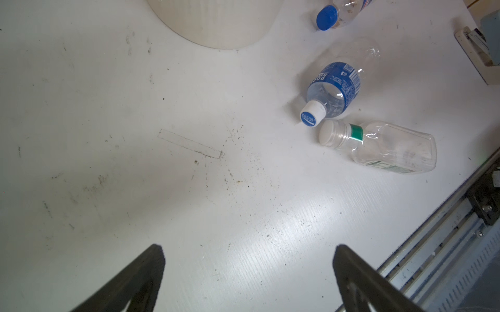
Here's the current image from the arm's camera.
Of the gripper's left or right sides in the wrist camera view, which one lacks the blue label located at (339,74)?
left
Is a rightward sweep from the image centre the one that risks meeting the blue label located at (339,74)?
yes
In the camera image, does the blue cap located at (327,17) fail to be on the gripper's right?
no
